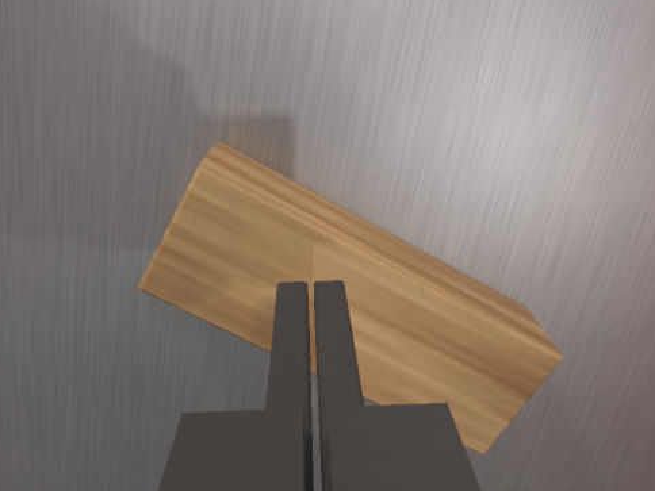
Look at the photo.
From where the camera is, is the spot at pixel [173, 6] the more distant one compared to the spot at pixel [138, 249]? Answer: no
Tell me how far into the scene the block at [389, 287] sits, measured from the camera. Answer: 168 mm
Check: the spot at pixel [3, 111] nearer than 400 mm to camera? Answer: yes
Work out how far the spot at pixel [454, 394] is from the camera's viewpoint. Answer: 181 mm
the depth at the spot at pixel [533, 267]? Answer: 203 mm
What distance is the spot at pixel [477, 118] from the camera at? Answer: 185 mm
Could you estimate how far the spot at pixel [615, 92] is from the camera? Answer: 183 mm
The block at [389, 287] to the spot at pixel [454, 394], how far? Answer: 41 mm
